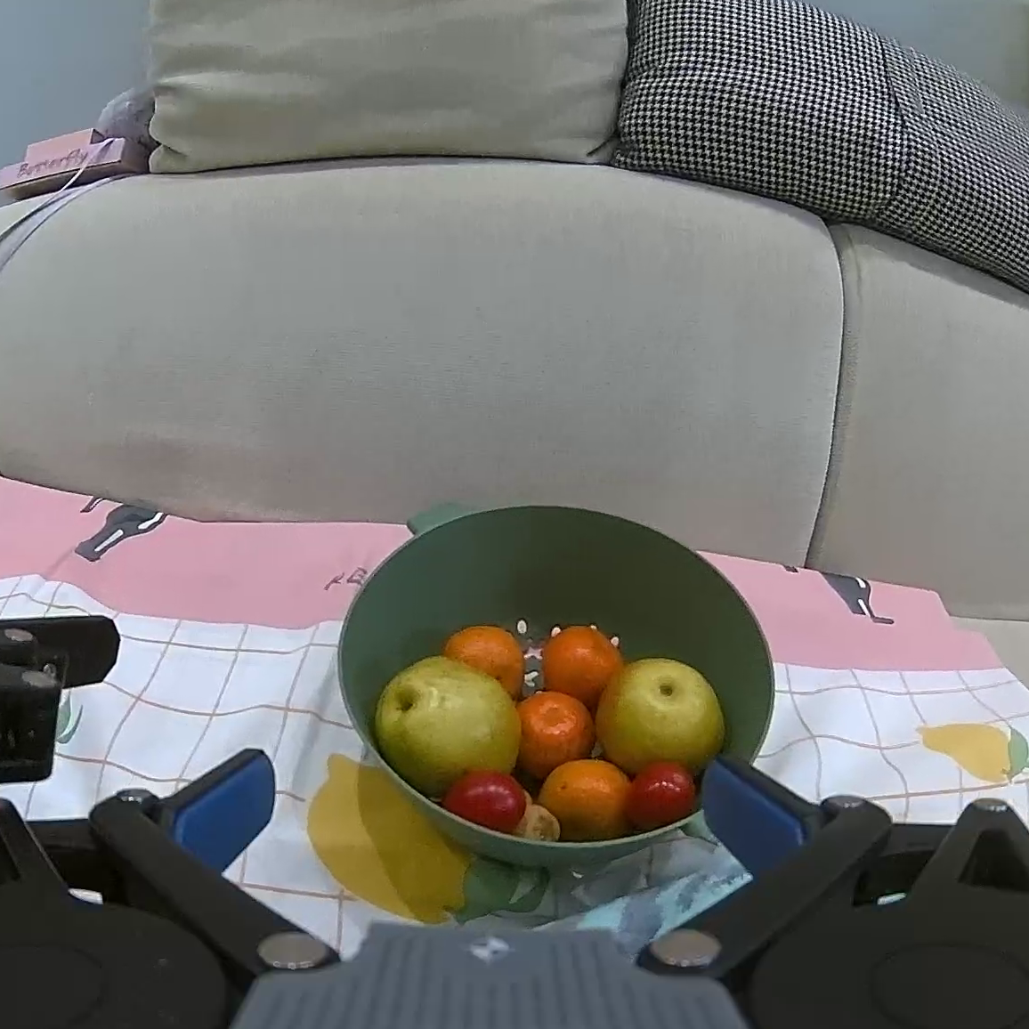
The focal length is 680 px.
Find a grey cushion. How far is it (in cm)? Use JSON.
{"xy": [770, 98], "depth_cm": 38.6}
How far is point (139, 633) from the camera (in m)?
0.39
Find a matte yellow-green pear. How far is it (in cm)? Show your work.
Pixel: (444, 721)
Opposite edges: (378, 746), (511, 699)
Apparent size = sqrt((511 - 378)**2 + (746 - 699)**2) = 141 px
Physical size ~ 6.1 cm
Distance from the camera = focal length * physical size / apparent size = 680 * 6.1 / 141 = 29.4 cm
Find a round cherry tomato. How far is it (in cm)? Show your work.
Pixel: (483, 798)
Opposite edges: (453, 783), (524, 811)
Apparent size = sqrt((524 - 453)**2 + (811 - 783)**2) = 76 px
Physical size ~ 3.1 cm
Distance from the camera = focal length * physical size / apparent size = 680 * 3.1 / 76 = 27.7 cm
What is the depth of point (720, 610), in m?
0.33
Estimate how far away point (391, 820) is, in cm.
29.9
